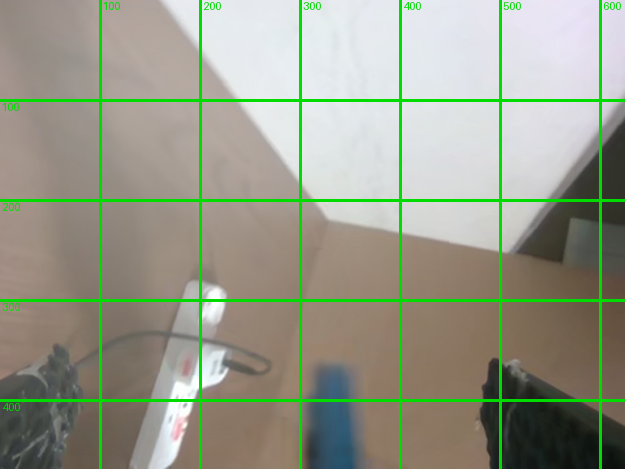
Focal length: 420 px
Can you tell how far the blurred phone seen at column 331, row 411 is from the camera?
3.0 inches
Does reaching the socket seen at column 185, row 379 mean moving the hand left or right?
Left
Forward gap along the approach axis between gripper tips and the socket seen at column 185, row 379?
9.8 inches
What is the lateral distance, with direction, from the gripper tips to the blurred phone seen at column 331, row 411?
Right by 0.4 inches
